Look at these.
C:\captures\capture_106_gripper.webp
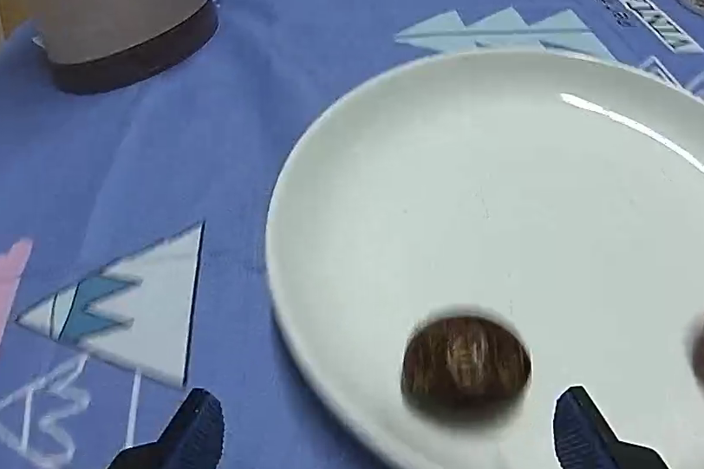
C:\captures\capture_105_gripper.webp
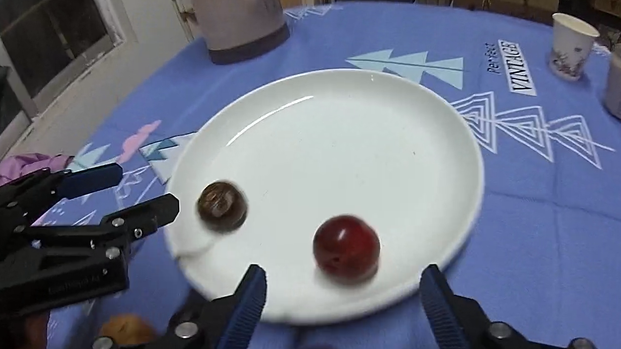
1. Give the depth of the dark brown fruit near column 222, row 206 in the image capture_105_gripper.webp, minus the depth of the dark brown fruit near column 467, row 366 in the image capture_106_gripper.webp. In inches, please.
1.9 inches.
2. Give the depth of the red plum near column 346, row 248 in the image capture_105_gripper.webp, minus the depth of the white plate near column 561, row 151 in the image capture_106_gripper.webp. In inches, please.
-4.2 inches.
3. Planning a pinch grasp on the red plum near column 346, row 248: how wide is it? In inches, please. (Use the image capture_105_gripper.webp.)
1.5 inches.
